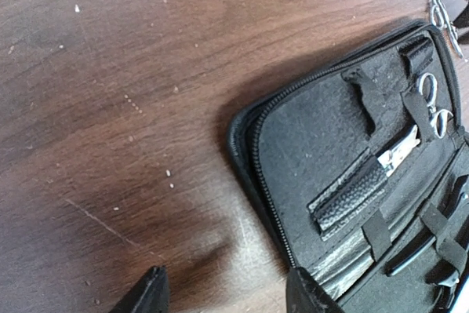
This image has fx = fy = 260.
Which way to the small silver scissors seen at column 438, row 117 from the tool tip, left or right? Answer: right
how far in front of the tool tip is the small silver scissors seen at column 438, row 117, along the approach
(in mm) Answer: 98 mm
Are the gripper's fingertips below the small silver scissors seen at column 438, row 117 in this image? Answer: yes
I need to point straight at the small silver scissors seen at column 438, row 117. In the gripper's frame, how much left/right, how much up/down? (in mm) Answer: 171 mm to the right; 39 mm up
